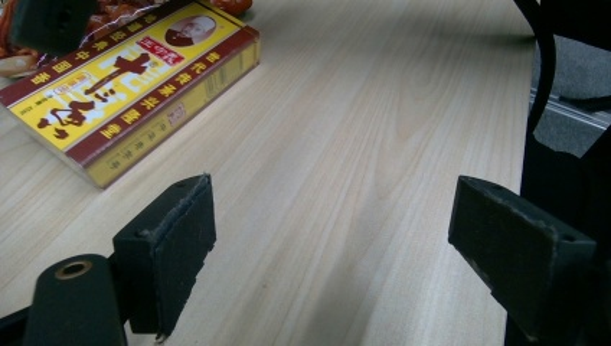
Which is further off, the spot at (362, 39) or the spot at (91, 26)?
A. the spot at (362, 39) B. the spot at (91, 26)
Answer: A.
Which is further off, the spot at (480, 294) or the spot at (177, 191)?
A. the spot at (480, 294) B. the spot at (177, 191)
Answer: A.
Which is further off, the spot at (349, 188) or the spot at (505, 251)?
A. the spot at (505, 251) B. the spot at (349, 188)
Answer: B.
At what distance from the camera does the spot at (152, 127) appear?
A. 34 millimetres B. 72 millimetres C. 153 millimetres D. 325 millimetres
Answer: C.
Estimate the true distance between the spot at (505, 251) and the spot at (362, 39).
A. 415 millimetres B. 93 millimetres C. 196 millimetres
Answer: C.
